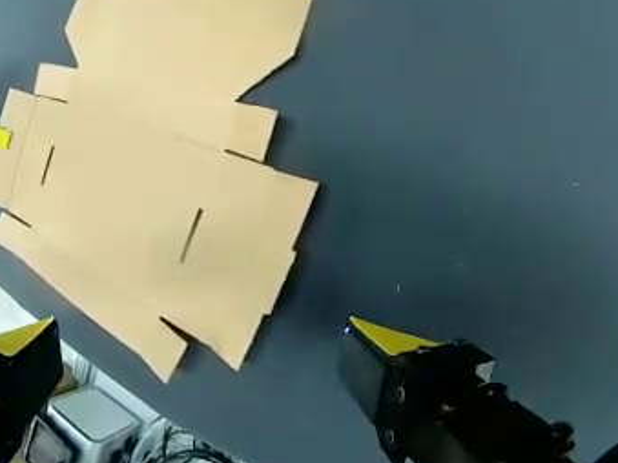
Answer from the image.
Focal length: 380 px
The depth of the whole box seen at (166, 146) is 29 centimetres.
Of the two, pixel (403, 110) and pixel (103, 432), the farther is pixel (103, 432).
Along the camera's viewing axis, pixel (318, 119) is 26 centimetres out.
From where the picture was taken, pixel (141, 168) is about 29 centimetres away.
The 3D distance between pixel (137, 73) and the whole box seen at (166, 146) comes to 8 centimetres.
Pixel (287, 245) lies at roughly 26 centimetres from the camera.
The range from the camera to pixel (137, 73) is 30 centimetres.
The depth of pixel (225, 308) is 27 centimetres.
